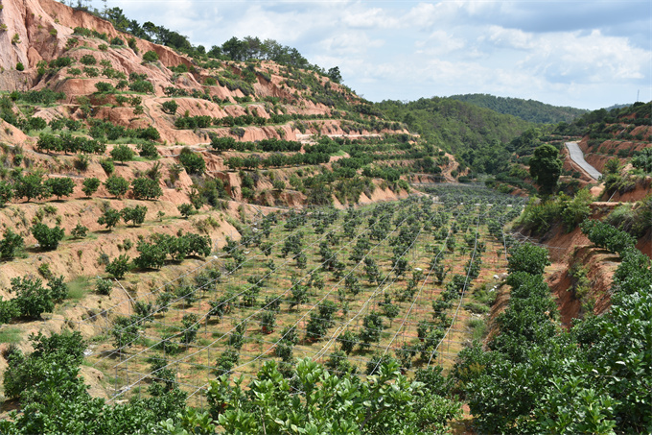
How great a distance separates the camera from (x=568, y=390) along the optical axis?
30.6 ft

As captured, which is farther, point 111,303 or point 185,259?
point 185,259

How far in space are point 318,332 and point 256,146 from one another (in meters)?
40.5

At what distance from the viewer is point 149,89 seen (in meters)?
58.3

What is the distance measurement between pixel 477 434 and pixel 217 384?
7.12 m

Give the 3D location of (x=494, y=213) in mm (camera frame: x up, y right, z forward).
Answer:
(470, 20631, 53719)

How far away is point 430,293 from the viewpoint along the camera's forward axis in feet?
96.8

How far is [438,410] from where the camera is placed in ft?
39.1

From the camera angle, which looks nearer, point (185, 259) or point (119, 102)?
point (185, 259)

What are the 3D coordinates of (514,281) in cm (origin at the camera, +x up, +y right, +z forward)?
(-357, 1047, 2434)

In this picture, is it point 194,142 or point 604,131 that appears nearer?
point 194,142

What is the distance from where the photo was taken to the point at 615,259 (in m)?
24.3

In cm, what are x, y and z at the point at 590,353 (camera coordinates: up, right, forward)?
(-358, 695, 1152)

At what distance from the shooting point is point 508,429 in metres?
10.9

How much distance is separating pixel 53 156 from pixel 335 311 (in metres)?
24.8

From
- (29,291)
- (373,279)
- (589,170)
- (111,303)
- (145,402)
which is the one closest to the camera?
(145,402)

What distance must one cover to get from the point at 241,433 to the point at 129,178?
111ft

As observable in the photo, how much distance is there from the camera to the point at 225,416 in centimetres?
796

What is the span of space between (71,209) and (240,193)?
20867 mm

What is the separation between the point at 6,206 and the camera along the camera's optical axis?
26.0m

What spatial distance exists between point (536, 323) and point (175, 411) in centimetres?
1383

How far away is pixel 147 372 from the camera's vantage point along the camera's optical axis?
1898 centimetres

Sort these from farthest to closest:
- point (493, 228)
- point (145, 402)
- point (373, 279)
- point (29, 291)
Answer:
point (493, 228) → point (373, 279) → point (29, 291) → point (145, 402)
